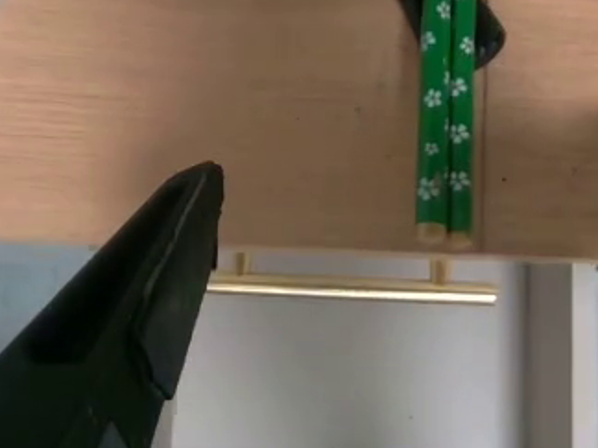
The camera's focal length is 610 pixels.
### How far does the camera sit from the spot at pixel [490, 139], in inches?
7.2

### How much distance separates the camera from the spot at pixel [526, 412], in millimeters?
535

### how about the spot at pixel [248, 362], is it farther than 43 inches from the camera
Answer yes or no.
No.

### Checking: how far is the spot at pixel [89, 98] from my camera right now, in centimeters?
19.7

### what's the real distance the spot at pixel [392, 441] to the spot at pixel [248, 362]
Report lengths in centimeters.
15.0

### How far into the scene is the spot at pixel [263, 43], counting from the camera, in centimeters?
19.6

